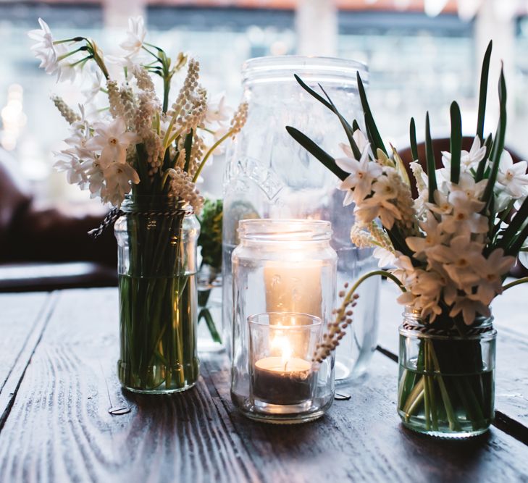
Measured end to end, the glass jar with white flowers near [142, 188] is approximately 292 mm.
Measured end to end, the clear glass jar near [300, 177] is approximately 280 mm.
Measured end to end, the glass candle holder near [282, 293] is approximately 153 mm.
Relative to the camera, the pillar candle in jar near [293, 287] sits at a depth of 740 mm.
